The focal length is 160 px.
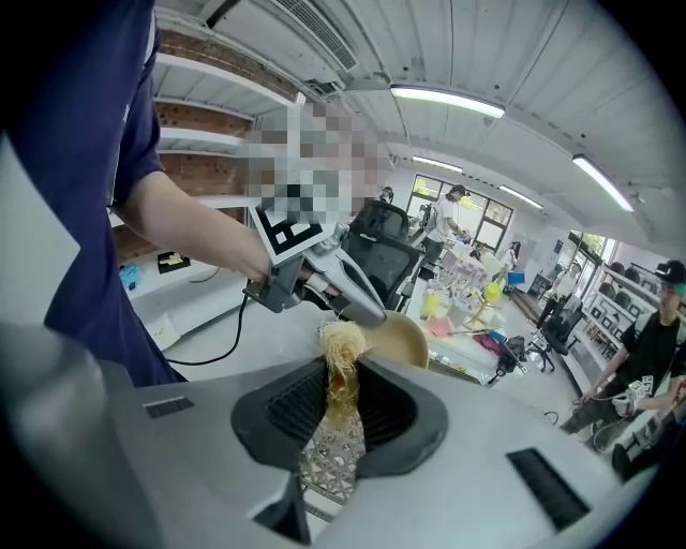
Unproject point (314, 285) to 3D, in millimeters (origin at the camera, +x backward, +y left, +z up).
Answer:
(-166, 31, -14)

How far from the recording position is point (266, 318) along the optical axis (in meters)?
1.302

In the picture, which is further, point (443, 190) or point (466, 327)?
point (443, 190)

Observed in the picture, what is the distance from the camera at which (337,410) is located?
88 millimetres

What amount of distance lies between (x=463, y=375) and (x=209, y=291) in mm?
1884

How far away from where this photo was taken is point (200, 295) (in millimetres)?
1150

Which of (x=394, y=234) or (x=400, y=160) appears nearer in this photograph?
(x=394, y=234)

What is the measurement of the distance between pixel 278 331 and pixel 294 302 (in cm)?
122.7

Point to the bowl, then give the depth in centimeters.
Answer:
[405,340], 17.7 centimeters

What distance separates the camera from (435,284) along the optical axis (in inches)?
29.39

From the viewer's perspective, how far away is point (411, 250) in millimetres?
745

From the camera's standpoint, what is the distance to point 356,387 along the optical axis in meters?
0.091

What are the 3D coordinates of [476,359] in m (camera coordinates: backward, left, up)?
(-0.483, -0.512, -0.341)

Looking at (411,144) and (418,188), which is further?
(418,188)

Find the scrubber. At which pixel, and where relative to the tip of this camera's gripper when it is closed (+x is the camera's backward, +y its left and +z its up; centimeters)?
(343,360), offset (1.3, -0.6, -0.2)

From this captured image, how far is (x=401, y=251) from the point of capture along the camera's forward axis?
2.529ft

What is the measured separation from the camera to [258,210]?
13.1cm

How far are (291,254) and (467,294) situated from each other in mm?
1020

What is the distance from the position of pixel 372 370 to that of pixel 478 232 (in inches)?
216.32
